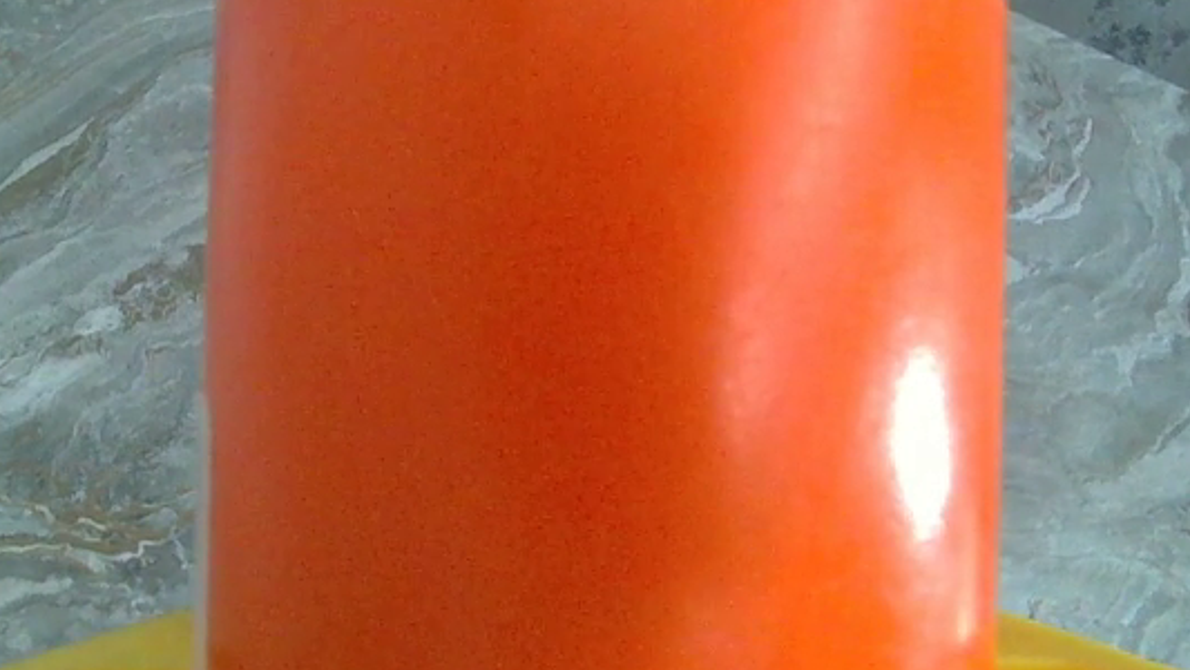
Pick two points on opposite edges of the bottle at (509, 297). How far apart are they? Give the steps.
Physical size ≈ 5.3 cm
Edge pixels: (208, 297), (1003, 297)
Size in pixels = 1003 - 208 = 795 px
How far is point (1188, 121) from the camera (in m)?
0.522
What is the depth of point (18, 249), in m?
0.353
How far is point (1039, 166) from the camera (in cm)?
47.7
